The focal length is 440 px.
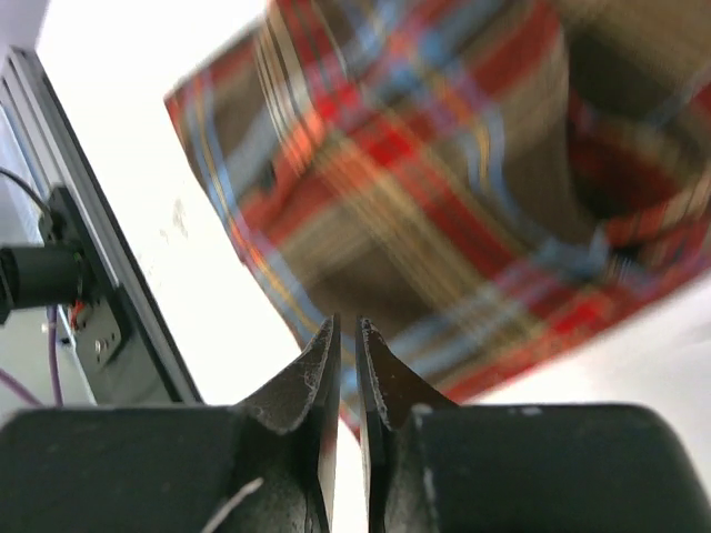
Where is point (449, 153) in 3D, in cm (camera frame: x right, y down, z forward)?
(3.9, -4.7, 17.8)

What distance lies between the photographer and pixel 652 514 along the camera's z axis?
2.9 cm

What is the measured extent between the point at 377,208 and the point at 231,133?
0.09m

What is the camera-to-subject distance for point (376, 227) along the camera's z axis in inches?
7.52

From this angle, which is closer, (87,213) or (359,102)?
(359,102)

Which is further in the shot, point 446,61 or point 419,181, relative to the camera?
point 419,181

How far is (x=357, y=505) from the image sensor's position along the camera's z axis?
0.26 metres

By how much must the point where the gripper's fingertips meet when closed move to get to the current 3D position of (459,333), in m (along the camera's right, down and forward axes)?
(0.044, 0.005, 0.022)

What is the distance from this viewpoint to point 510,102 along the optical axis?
0.15 meters

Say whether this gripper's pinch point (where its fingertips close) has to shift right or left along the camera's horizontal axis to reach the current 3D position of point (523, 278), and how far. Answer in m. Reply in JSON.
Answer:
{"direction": "right", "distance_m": 0.069}

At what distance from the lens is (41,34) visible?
1.611 feet

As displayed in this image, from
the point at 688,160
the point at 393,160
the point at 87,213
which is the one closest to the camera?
the point at 688,160

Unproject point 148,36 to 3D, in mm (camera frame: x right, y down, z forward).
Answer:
(-175, -197, 366)

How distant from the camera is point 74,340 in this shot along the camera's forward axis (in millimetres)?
459

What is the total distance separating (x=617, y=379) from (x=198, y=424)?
0.630 ft

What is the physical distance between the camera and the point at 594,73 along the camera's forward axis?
0.523ft

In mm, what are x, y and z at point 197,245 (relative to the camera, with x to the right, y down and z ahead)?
(-123, -17, 341)

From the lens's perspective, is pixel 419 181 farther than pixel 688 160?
Yes

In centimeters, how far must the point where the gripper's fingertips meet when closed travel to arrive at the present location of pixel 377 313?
4.2

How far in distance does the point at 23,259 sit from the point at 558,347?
438 mm

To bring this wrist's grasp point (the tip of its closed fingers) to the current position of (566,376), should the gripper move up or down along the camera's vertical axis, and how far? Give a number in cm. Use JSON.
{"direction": "down", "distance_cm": 2.8}

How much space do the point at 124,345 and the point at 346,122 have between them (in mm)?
343

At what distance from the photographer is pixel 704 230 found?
5.51 inches

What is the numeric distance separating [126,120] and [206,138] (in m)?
0.21

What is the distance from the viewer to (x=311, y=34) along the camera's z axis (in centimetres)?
21.5

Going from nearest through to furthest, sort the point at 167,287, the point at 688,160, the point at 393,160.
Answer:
the point at 688,160 → the point at 393,160 → the point at 167,287
